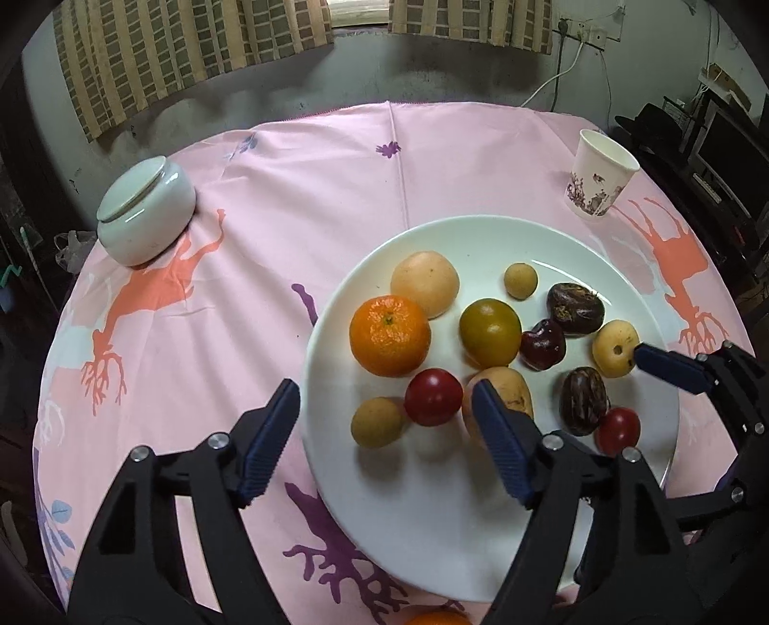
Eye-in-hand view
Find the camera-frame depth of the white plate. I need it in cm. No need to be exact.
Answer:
about 13 centimeters
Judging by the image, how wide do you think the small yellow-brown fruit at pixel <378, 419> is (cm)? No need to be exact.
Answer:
about 3 centimeters
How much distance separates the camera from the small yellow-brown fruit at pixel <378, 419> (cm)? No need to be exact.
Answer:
about 13 centimeters
